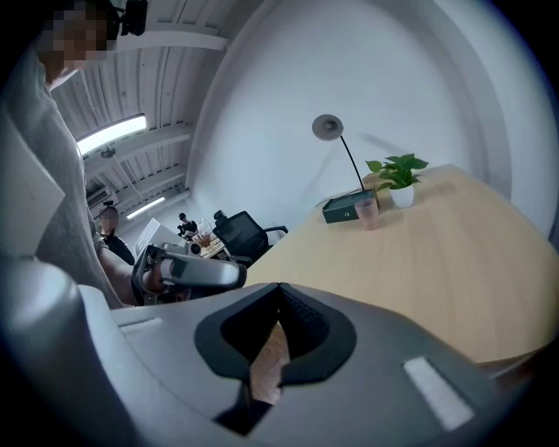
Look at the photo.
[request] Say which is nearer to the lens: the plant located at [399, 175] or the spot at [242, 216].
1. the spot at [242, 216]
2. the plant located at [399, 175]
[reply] 2.
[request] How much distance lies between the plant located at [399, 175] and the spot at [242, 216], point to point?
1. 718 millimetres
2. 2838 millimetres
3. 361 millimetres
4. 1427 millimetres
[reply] 4.
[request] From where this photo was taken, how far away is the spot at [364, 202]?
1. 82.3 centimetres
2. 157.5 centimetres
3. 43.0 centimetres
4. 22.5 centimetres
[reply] 3.
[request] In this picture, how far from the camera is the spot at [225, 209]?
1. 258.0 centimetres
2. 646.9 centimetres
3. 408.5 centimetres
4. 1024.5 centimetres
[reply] 1.
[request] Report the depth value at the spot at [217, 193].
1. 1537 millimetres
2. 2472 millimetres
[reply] 2.
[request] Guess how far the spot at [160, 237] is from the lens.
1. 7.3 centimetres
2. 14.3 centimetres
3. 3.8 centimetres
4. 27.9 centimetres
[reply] 2.
